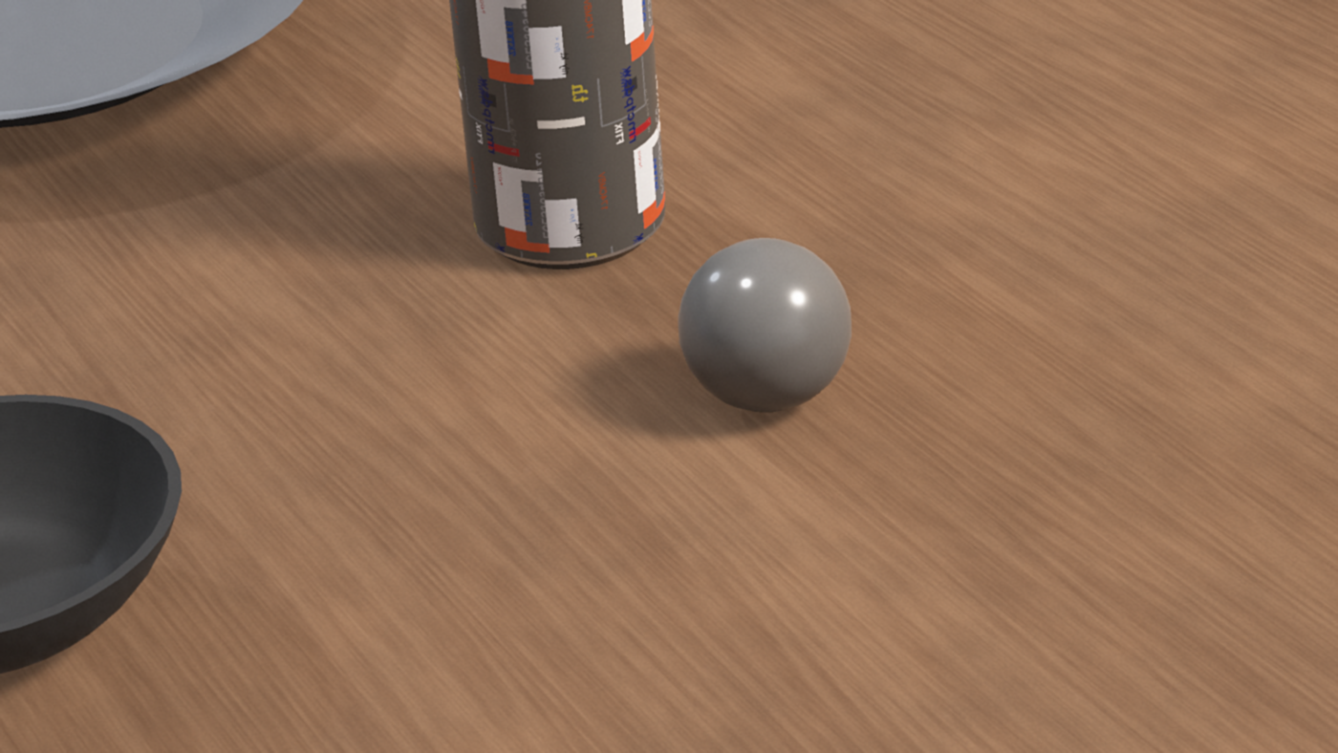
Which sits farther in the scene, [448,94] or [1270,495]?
[448,94]

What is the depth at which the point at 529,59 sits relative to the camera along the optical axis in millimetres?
744

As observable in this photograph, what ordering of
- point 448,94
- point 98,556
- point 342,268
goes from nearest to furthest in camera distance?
point 98,556 → point 342,268 → point 448,94

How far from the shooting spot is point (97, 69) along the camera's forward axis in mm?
894

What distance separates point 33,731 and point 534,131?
8.49 inches

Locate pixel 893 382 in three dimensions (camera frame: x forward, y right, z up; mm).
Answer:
(726, 56, -2)

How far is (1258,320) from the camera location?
29.14 inches

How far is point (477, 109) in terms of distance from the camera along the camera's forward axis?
2.502 feet

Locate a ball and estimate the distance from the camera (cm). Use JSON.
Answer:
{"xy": [765, 325], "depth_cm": 69.0}

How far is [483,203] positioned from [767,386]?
0.122 m

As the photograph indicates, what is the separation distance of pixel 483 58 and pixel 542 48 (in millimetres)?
18

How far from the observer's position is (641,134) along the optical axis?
769mm

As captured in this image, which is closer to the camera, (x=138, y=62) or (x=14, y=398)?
(x=14, y=398)

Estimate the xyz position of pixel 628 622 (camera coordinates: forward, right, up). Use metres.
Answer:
(0.650, -0.009, -0.055)

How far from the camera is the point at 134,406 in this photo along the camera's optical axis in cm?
73.8

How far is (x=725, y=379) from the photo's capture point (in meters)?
0.698

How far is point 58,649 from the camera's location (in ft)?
2.080

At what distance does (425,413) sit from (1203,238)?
0.216 meters
